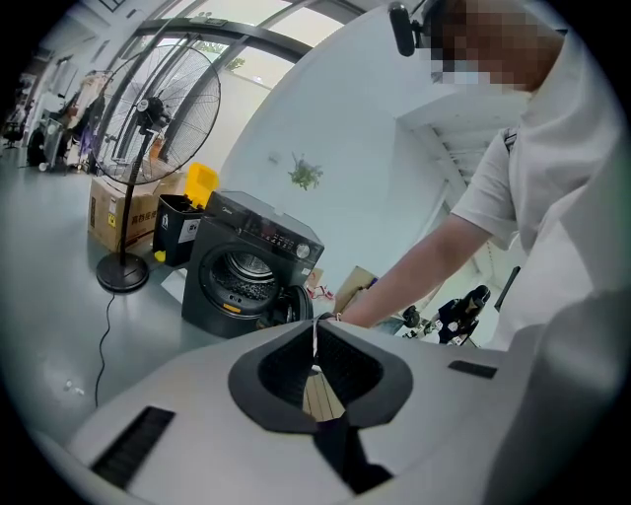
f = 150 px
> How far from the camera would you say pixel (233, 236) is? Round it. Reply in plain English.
The distance between the lens and pixel (233, 236) is 60 cm.
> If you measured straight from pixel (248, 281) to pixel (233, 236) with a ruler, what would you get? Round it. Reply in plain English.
Taking depth into account, pixel (248, 281) and pixel (233, 236) are 48 cm apart.
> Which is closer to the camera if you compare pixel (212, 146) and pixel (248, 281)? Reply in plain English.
Of pixel (248, 281) and pixel (212, 146), the one nearer the lens is pixel (248, 281).
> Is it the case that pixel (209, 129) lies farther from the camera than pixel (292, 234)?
Yes.
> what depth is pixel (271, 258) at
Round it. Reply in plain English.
From the look of it, pixel (271, 258) is 67 cm from the camera.
